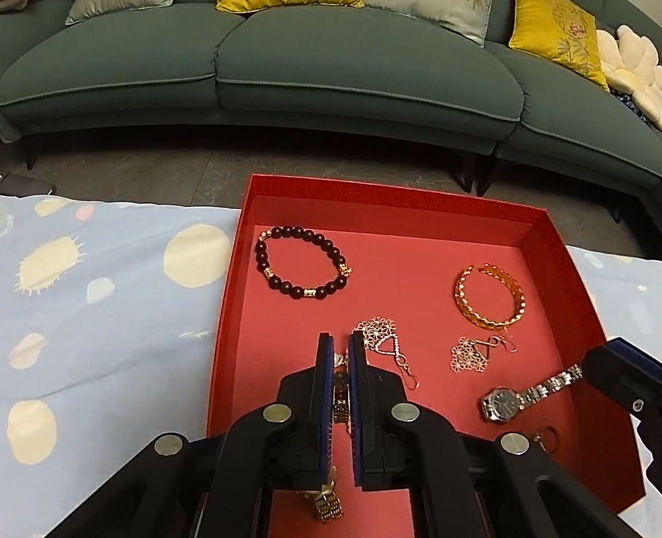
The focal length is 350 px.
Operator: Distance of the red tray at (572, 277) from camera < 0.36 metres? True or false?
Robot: true
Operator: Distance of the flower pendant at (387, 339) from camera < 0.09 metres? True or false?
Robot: false
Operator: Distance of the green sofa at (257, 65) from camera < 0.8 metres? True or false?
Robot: true
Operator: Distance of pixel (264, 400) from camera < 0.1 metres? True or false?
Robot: false
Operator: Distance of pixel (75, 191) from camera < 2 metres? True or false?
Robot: true
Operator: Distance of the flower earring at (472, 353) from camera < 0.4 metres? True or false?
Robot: true
